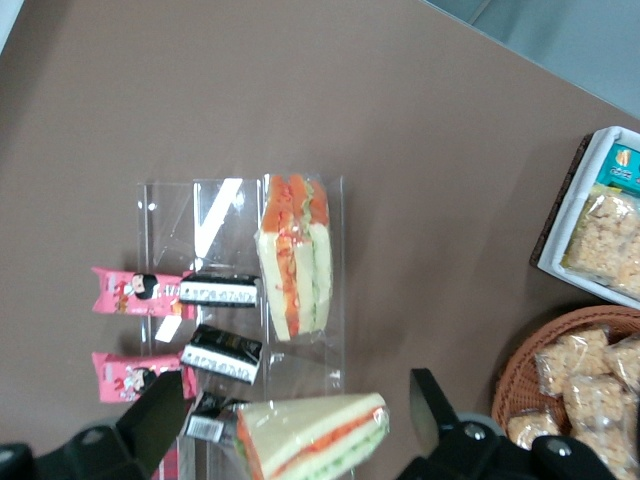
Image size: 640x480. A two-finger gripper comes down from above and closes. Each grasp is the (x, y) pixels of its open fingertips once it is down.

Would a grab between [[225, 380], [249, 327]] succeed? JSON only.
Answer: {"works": true}

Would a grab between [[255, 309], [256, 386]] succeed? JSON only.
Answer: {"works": false, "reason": "blocked"}

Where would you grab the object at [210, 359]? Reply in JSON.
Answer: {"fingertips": [[183, 343], [266, 362]]}

